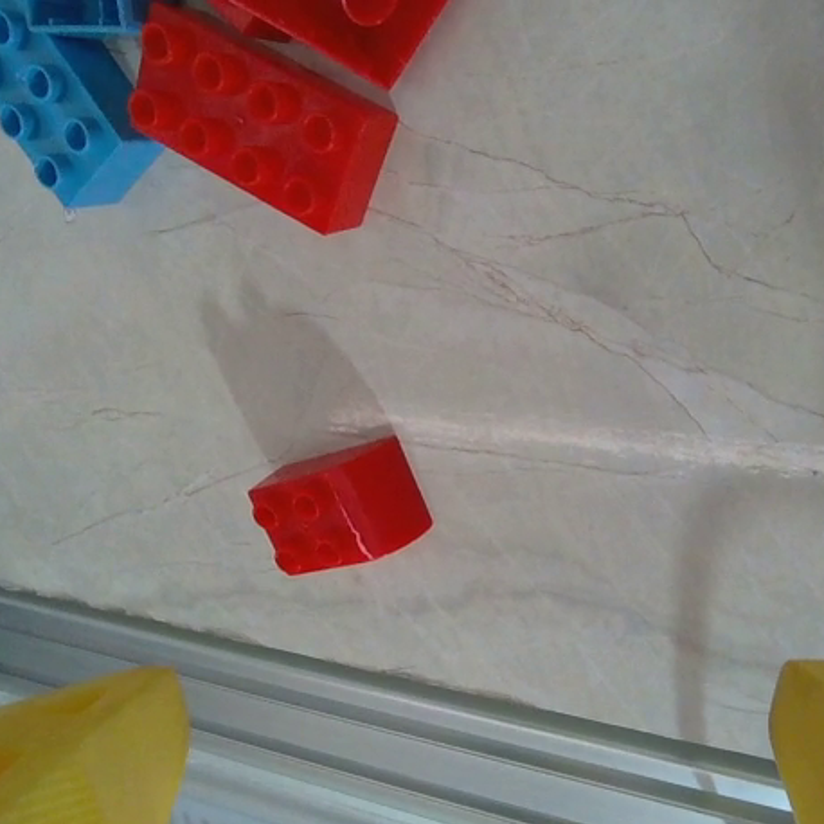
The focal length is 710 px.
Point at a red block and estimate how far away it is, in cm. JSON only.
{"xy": [342, 508], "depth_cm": 20.9}
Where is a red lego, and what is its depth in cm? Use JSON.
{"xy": [371, 36], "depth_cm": 15.9}
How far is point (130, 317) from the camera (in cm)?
23.6
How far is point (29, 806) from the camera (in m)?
0.06
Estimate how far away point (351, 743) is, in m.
0.28
